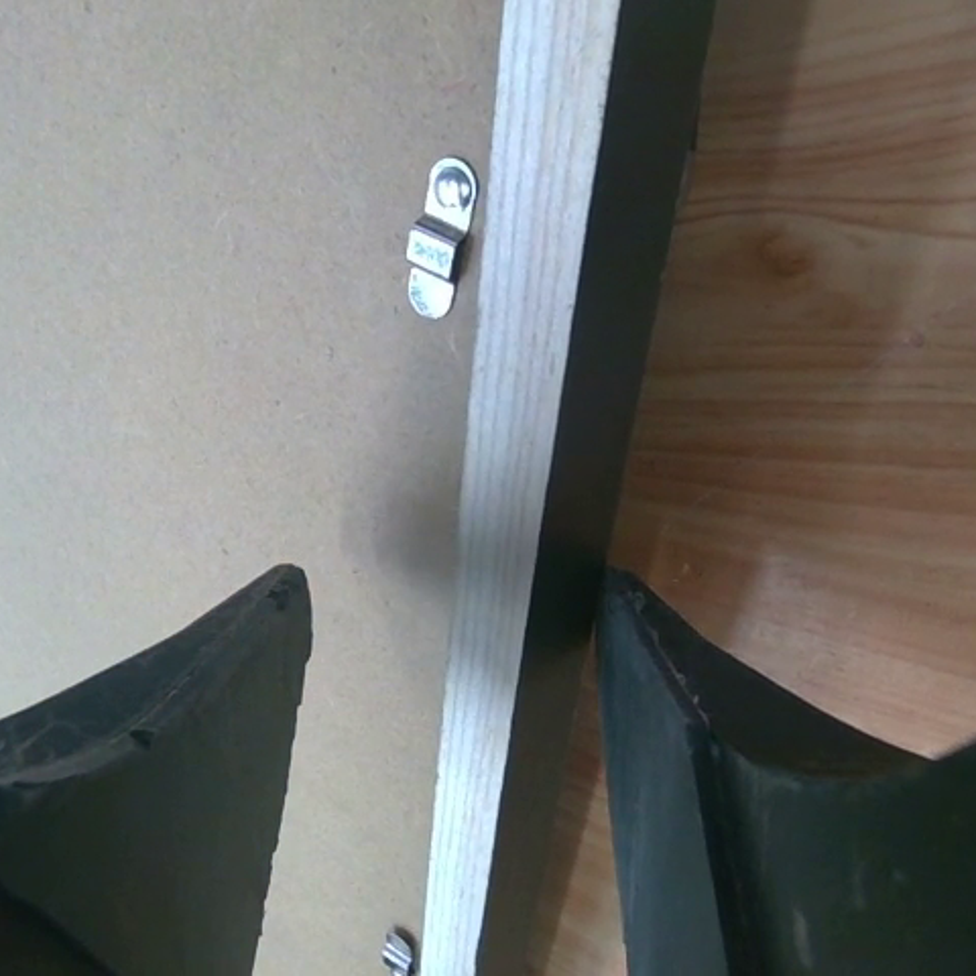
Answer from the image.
<question>How much lateral travel brings the tool tip in line with the small metal clip located at (450, 194) (m)? Digits only. Count right as positive.</question>
<answer>+0.002</answer>
<question>I want to know how far the small metal clip located at (450, 194) is from the camera. Answer in m. Digits only.</question>
<answer>0.137</answer>
